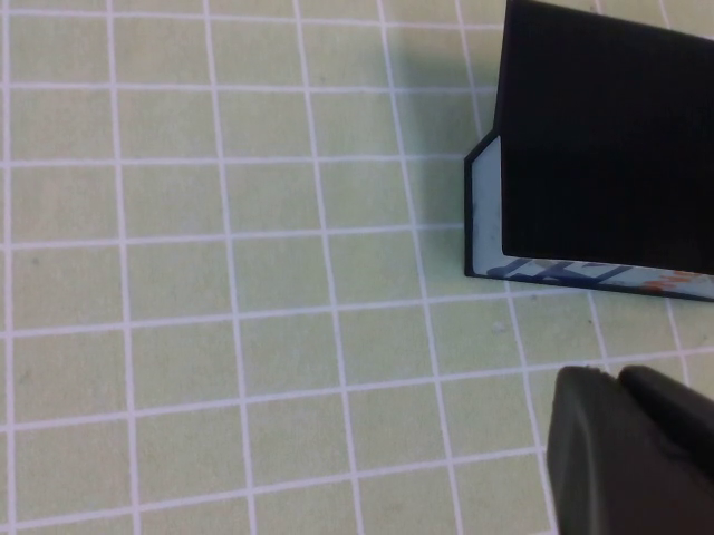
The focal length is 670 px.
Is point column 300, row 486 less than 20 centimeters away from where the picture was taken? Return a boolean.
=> False
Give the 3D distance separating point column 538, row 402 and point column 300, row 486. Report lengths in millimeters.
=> 129
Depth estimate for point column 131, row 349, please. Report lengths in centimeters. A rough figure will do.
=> 31
